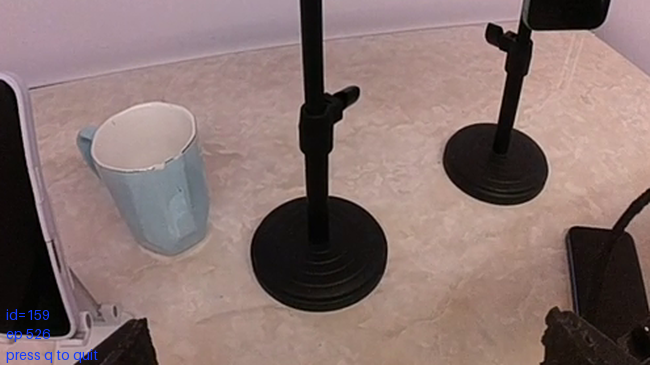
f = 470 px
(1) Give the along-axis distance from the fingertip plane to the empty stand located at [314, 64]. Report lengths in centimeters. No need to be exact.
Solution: 19 centimetres
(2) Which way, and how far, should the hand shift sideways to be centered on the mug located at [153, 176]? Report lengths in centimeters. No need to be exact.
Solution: Left: 13 centimetres
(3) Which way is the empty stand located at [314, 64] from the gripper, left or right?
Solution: Left
